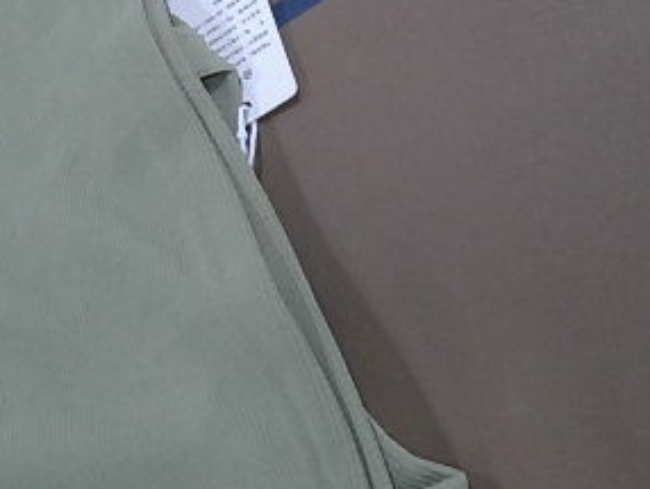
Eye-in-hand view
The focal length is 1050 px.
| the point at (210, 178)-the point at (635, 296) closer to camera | point at (635, 296) |
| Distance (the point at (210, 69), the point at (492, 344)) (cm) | 14.0 |
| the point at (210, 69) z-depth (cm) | 36.1 |
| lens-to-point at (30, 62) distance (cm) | 41.4 |
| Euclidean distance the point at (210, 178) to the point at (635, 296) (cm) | 14.6 |
